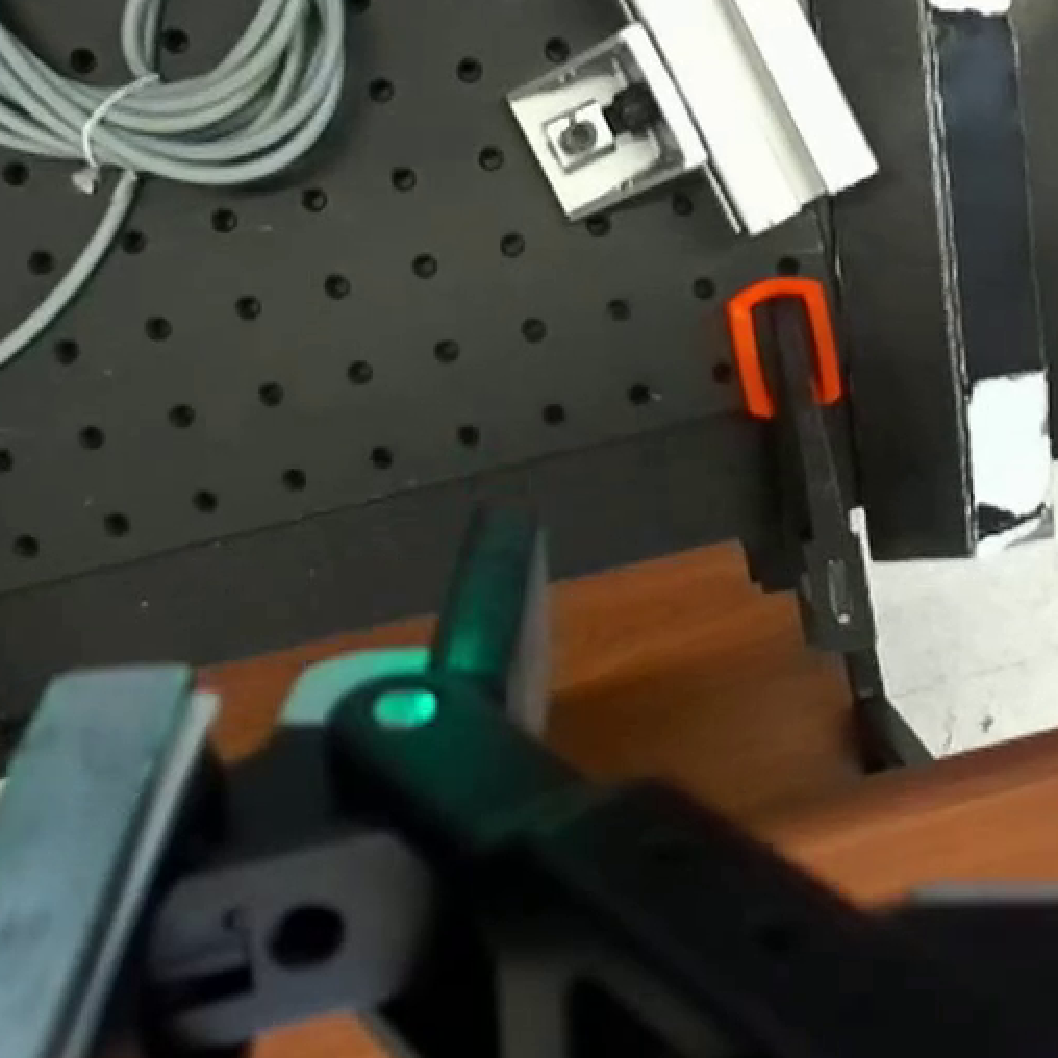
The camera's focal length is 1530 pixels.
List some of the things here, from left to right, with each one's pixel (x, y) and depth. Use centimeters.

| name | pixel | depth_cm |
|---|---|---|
| silver metal bracket | [609, 126] | 43.3 |
| orange and black clamp | [782, 332] | 44.0 |

